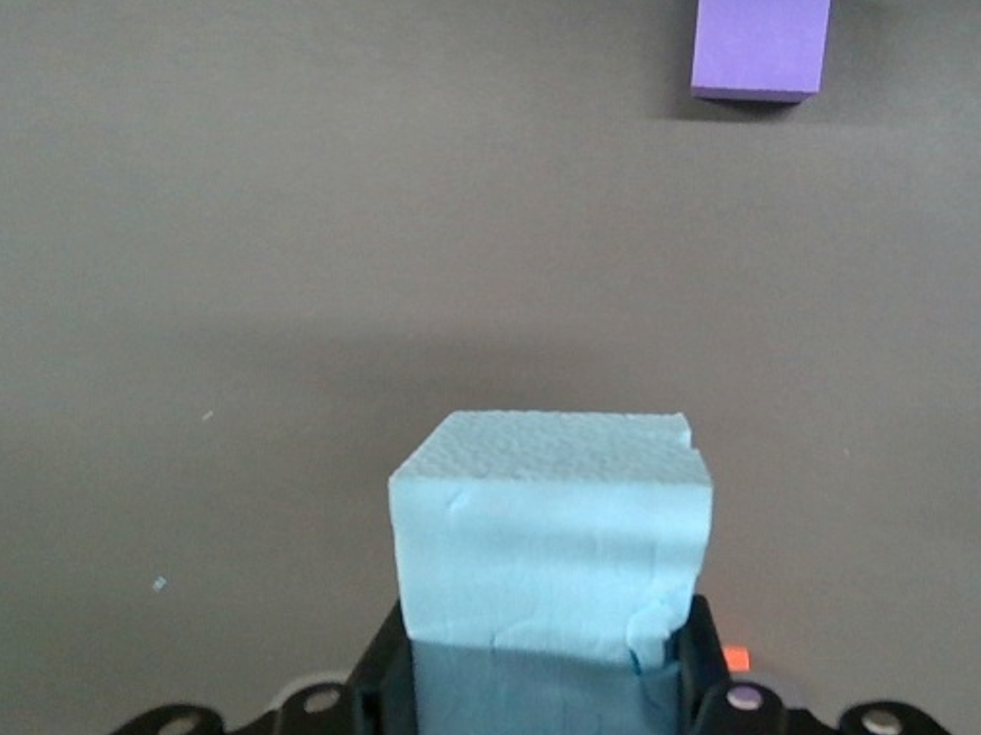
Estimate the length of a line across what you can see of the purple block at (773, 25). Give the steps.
Real size: about 6.1 cm
Endpoints: (696, 20), (826, 30)
Size in pixels = sqrt((826 - 696)^2 + (30 - 20)^2) = 130 px
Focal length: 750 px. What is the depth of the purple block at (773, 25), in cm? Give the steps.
Depth = focal length * real size / size in pixels = 750 * 6.1 / 130 = 35.2 cm
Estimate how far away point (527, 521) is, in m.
0.134
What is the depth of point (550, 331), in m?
0.469
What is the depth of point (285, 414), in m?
0.513
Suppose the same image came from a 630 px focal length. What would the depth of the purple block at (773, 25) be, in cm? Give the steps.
Depth = focal length * real size / size in pixels = 630 * 6.1 / 130 = 29.6 cm
